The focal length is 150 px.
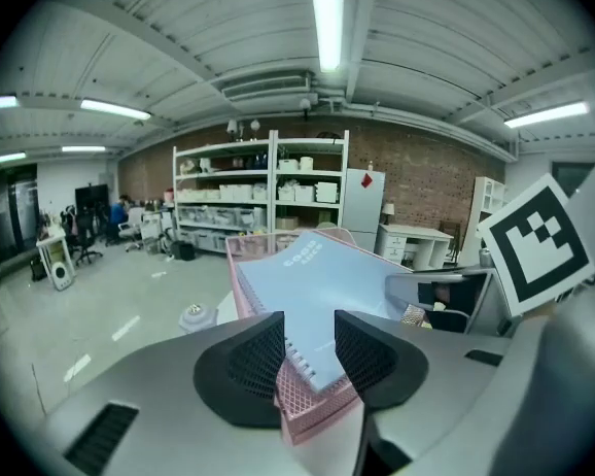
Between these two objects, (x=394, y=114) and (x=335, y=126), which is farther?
(x=335, y=126)

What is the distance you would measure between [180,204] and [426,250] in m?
4.481

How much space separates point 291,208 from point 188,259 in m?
2.049

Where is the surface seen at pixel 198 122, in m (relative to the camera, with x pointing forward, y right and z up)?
(2.633, -2.208, 2.511)

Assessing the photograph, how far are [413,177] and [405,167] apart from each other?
0.233 meters

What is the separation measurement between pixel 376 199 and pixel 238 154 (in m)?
2.393

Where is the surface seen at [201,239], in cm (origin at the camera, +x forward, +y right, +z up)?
(254.5, -170.4, -3.0)

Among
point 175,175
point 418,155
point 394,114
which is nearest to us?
point 394,114

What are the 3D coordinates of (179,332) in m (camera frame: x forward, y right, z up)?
(1.152, -1.117, -0.883)

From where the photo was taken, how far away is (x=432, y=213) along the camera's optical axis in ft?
7.339

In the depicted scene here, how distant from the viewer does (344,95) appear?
176.6cm

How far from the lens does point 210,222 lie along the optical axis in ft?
8.098

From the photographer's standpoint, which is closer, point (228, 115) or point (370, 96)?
point (370, 96)

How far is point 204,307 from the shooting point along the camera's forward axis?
0.260 meters

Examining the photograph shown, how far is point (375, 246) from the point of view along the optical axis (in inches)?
99.83

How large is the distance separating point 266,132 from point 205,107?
147.8 centimetres

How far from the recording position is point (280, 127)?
242.7cm

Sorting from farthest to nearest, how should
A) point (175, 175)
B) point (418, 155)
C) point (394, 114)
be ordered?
point (175, 175) → point (418, 155) → point (394, 114)

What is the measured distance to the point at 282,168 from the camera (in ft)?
6.740

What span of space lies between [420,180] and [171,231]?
15.889ft

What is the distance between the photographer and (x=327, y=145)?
1946mm

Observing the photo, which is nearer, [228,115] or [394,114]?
[394,114]

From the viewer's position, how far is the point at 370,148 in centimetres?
222.6
